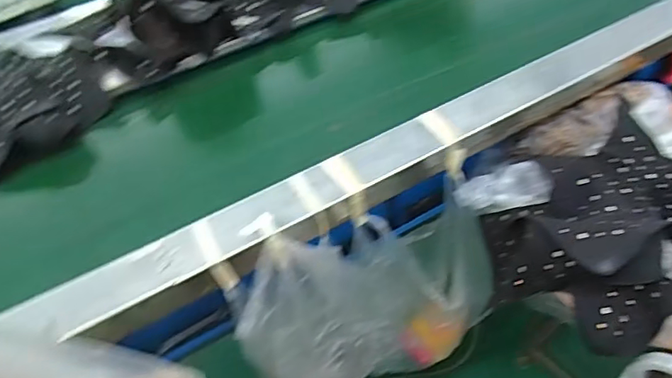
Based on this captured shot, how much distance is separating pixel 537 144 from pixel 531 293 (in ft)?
0.864

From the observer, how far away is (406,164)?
0.801 m

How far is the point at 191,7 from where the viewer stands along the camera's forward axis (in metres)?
1.051

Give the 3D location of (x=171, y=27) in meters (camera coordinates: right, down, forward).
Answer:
(-0.288, -0.289, 1.007)

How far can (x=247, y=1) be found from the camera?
3.678 feet

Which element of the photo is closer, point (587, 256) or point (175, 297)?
point (587, 256)

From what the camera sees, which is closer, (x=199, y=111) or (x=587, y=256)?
(x=587, y=256)

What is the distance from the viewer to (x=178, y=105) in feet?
3.673

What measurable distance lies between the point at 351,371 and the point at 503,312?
554 mm

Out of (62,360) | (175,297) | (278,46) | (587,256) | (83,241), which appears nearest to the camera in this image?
(62,360)

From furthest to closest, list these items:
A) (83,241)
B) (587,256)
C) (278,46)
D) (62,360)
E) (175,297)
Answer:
(278,46) > (83,241) > (175,297) > (587,256) > (62,360)

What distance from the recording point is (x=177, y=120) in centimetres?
112.1

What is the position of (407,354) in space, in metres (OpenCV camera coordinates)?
(0.153, 0.350, 1.116)

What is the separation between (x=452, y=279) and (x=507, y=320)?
0.375 metres

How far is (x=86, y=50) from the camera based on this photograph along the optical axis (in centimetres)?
108.3

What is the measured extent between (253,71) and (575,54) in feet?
2.111

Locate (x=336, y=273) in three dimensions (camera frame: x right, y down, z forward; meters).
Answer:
(0.004, 0.129, 0.818)

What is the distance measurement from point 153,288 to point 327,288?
23.7cm

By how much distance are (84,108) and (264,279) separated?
0.515 meters

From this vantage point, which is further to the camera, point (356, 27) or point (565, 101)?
point (356, 27)

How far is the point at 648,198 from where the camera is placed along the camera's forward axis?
2.674 feet

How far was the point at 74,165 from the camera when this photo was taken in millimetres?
1013

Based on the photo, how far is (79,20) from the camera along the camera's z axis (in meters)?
1.231
